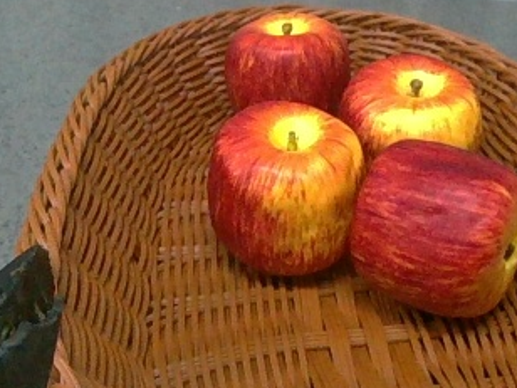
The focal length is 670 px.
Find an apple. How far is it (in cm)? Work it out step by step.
Position in the image: (438, 227)
Endpoints: (418, 308), (458, 148)
Span in the image = √((458 − 418)² + (308 − 148)²) = 165 px
Physical span ≈ 6.3 cm
Depth = focal length × physical span ÷ span in the image = 670 × 6.3 ÷ 165 = 25.6 cm
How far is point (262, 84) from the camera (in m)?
0.35
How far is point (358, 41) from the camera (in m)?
0.42
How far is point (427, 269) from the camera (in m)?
0.24
